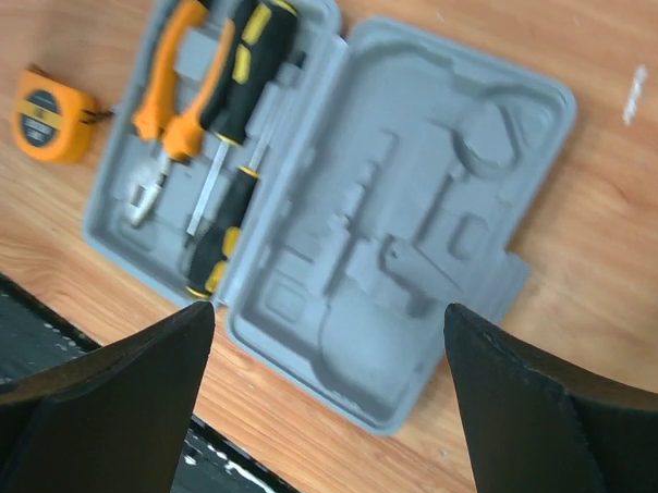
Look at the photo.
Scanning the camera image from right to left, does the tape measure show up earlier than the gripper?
no
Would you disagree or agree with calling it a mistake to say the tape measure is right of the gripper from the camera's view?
agree
